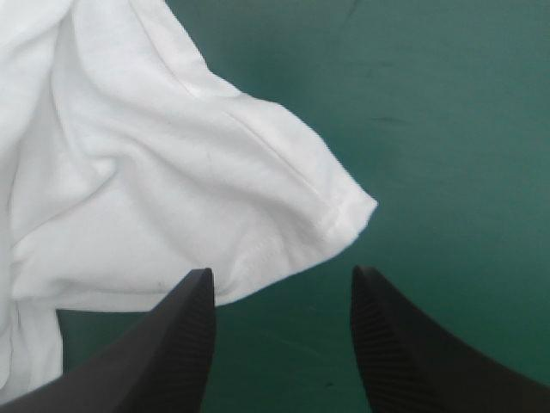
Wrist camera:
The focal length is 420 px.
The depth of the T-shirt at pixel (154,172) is 6.4in.
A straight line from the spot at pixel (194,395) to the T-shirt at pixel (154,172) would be 3.4in long.
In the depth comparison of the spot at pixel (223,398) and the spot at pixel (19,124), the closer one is the spot at pixel (19,124).
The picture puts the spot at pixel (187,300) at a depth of 3.8in.
